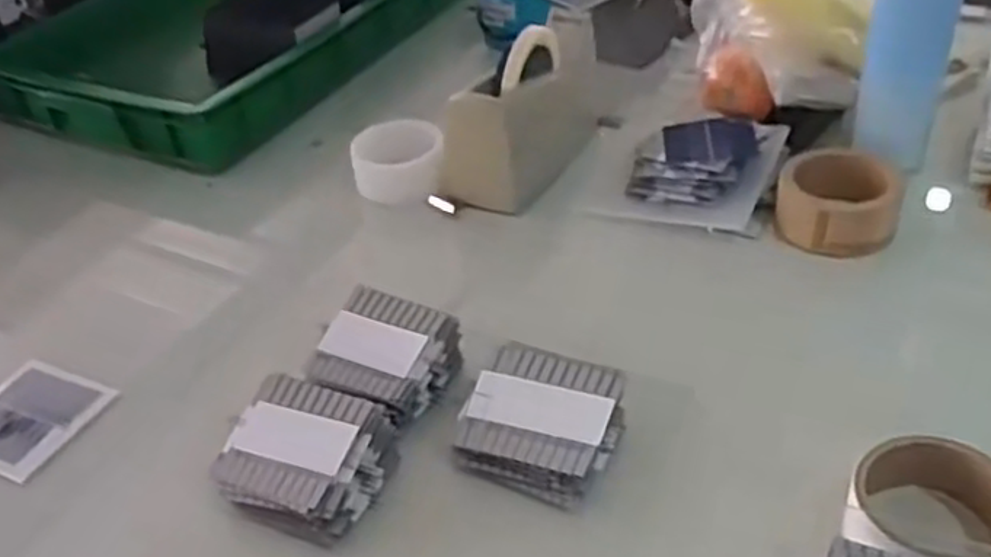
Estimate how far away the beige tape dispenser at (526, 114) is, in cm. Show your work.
Edges: (592, 36), (437, 193)
True size ≈ 20.8 cm
Size in the image = √((592 - 437)² + (193 - 36)²) = 221 px
Focal length ≈ 910 px
Depth = focal length × true size / size in the image = 910 × 20.8 / 221 = 85.6 cm
